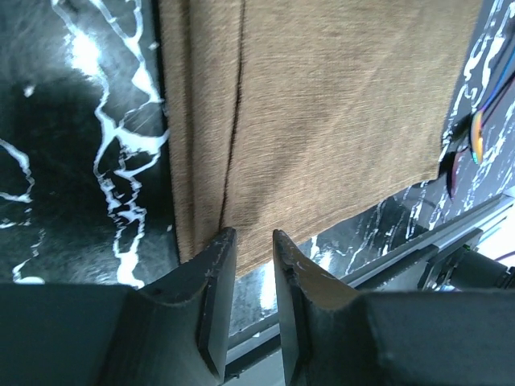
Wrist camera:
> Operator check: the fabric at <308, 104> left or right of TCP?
Right
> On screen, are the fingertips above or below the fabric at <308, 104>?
Below
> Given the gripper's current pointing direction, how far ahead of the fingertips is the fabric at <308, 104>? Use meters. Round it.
0.05 meters
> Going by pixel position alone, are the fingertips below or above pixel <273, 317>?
Above
